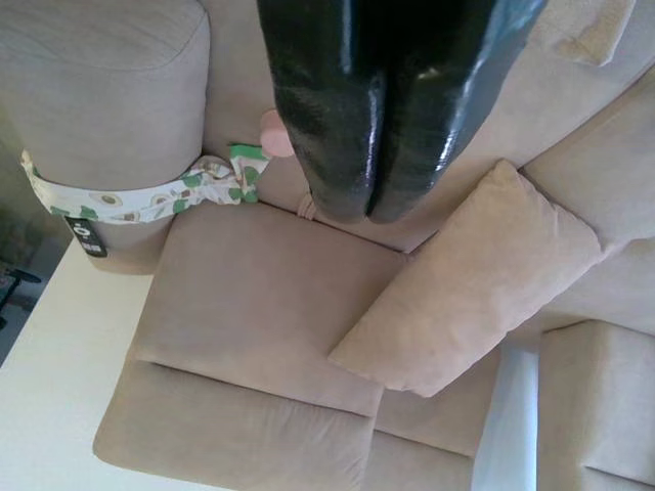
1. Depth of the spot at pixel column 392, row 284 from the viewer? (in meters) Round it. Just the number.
0.87
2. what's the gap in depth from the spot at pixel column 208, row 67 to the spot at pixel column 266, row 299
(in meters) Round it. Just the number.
0.29
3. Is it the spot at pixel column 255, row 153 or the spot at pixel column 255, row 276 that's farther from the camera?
spot at pixel column 255, row 276
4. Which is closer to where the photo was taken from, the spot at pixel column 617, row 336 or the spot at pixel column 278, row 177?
spot at pixel column 278, row 177
